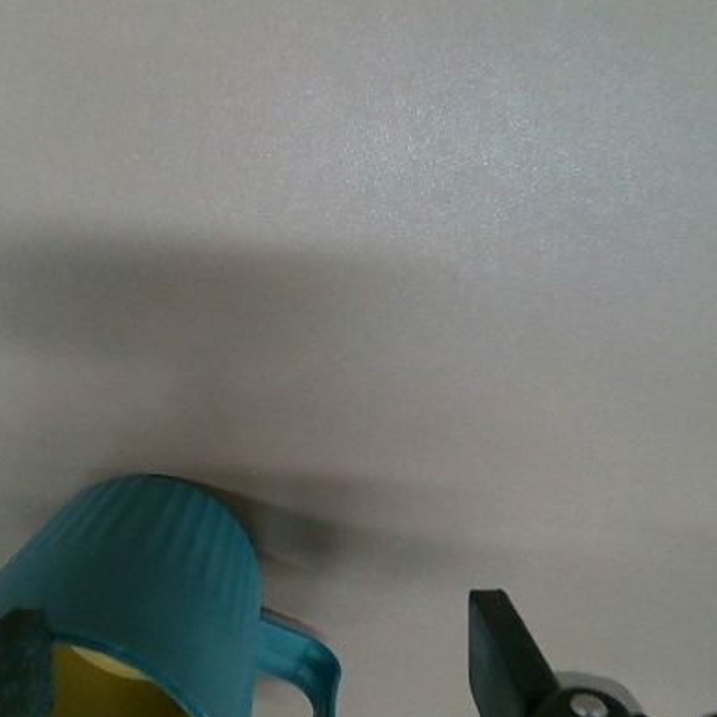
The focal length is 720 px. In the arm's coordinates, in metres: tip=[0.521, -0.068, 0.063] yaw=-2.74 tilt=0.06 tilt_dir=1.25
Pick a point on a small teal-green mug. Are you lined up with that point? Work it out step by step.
Small teal-green mug: at (143, 573)
Going straight down, the gripper lands at: (277, 502)
Error right in the image ≈ -0.031 m
Error up in the image ≈ 0.001 m
Image right, in the arm's axes = (cos(yaw), sin(yaw)) = (cos(-2.74), sin(-2.74)) = (-0.920, -0.391)
Image up, in the arm's axes = (-sin(yaw), cos(yaw)) = (0.391, -0.920)
Move = error right * image right + error up * image up = -0.031 * (-0.920, -0.391) + 0.001 * (0.391, -0.920) = (0.029, 0.011) m
Goal = tip + move = (0.521, -0.068) + (0.029, 0.011) = (0.550, -0.057) m
Distance to move = sqrt(0.029^2 + 0.011^2) = 0.031 m
Lined up (within 0.02 m)? 0.031 >= 0.02, so no
